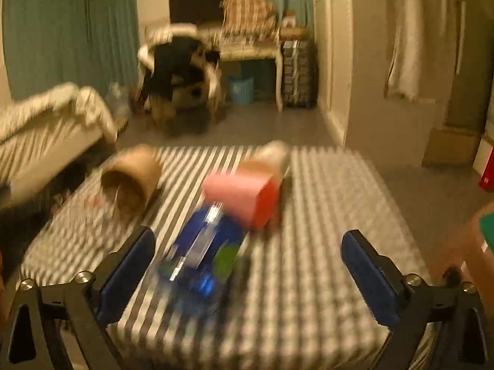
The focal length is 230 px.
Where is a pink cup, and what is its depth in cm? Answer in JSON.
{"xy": [248, 196], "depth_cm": 27.9}
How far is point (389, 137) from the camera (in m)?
1.215
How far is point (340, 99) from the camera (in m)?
1.532
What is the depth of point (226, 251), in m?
0.206
